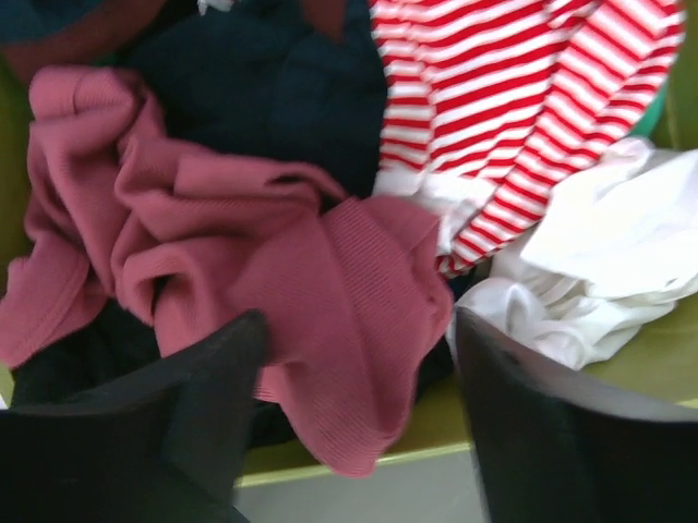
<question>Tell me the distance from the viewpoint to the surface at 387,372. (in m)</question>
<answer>0.153 m</answer>
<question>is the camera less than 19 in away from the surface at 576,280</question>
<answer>Yes</answer>
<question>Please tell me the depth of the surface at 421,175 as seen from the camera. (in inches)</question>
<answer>7.3 in</answer>
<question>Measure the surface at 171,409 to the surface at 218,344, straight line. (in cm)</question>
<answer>2.9 cm</answer>
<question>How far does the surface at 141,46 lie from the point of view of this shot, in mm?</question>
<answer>200 mm</answer>
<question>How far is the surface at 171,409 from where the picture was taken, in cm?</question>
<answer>7.9 cm</answer>
